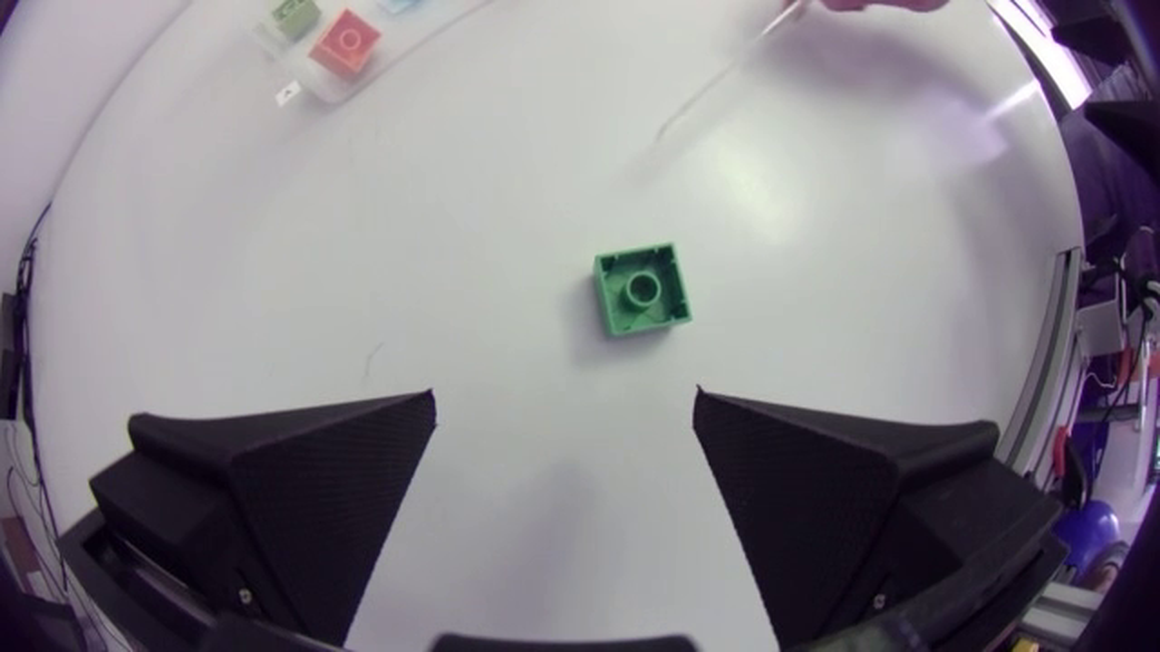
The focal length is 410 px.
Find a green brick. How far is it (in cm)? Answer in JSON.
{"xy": [642, 297], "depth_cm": 16.1}
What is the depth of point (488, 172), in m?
0.185
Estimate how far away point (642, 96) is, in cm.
19.2
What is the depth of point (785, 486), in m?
0.062
